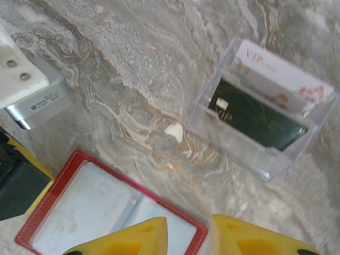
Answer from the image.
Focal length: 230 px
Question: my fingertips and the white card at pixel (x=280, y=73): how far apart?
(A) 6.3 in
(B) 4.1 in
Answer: (A)

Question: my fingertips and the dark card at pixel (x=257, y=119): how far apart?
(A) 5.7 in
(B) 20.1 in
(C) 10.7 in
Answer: (A)

